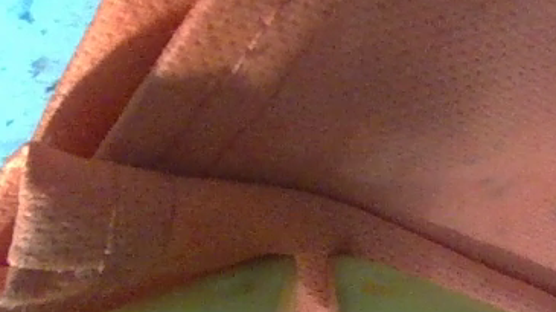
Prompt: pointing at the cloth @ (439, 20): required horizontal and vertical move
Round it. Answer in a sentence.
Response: I'd say 0.02 m right and 0.04 m up.

